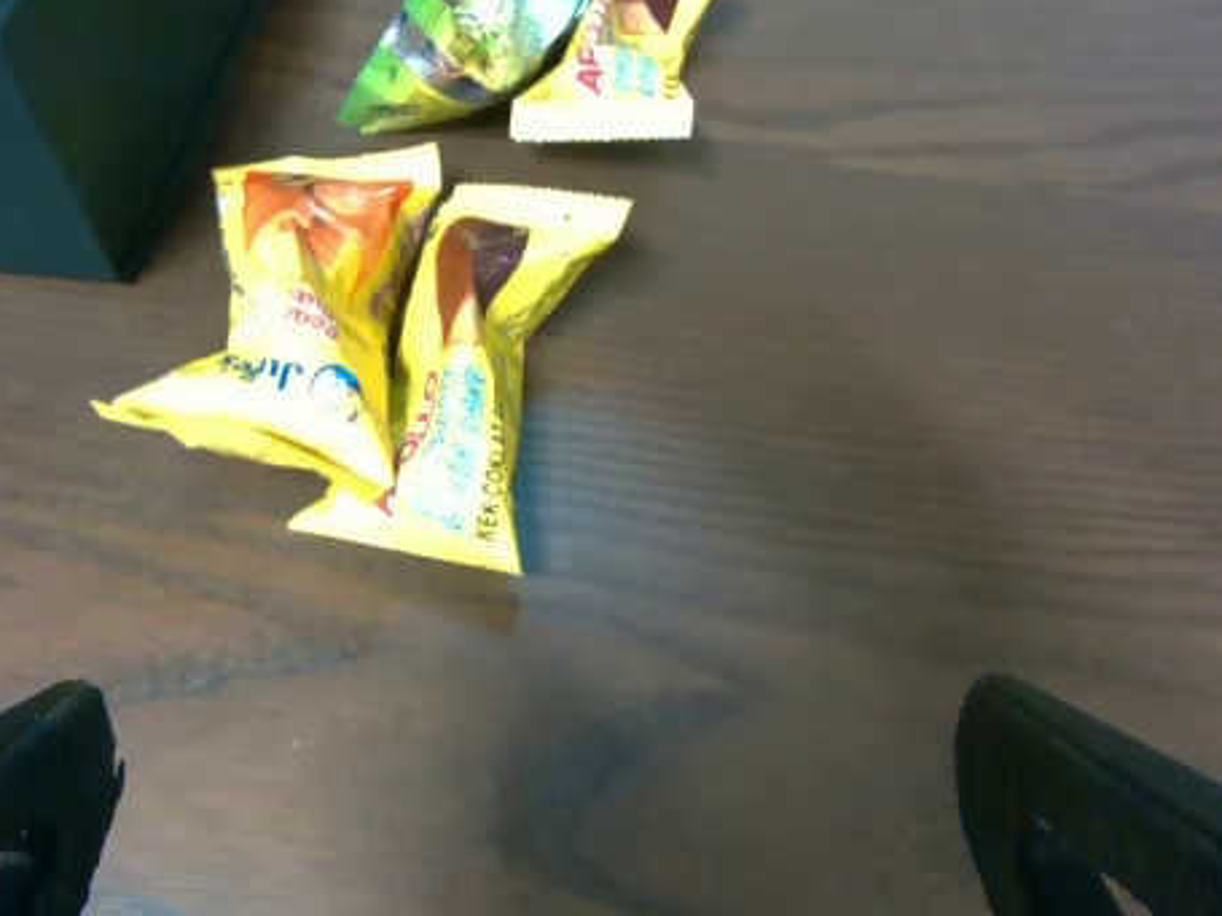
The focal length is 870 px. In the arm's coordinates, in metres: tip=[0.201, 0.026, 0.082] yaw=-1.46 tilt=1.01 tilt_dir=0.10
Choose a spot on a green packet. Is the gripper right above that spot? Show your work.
Green packet: at (455, 57)
Where the gripper would land: (508, 863)
Error right in the image ≈ -0.021 m
Error up in the image ≈ 0.211 m
Image right, in the arm's axes = (cos(yaw), sin(yaw)) = (cos(-1.46), sin(-1.46)) = (0.111, -0.994)
Image up, in the arm's axes = (-sin(yaw), cos(yaw)) = (0.994, 0.111)
Move = error right × image right + error up × image up = -0.021 × (0.111, -0.994) + 0.211 × (0.994, 0.111) = (0.207, 0.044) m
Target = tip + move = (0.201, 0.026) + (0.207, 0.044) = (0.408, 0.070) m
Length of the move = √(0.207² + 0.044²) = 0.212 m
Lined up (within 0.02 m)? 0.212 ≥ 0.02, so no
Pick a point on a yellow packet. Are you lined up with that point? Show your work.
Yellow packet: at (519, 235)
Where the gripper would land: (508, 863)
Error right in the image ≈ 0.000 m
Error up in the image ≈ 0.141 m
Image right, in the arm's axes = (cos(yaw), sin(yaw)) = (cos(-1.46), sin(-1.46)) = (0.111, -0.994)
Image up, in the arm's axes = (-sin(yaw), cos(yaw)) = (0.994, 0.111)
Move = error right × image right + error up × image up = 0.000 × (0.111, -0.994) + 0.141 × (0.994, 0.111) = (0.140, 0.016) m
Target = tip + move = (0.201, 0.026) + (0.140, 0.016) = (0.341, 0.042) m
Length of the move = √(0.140² + 0.016²) = 0.141 m
Lined up (within 0.02 m)? 0.141 ≥ 0.02, so no
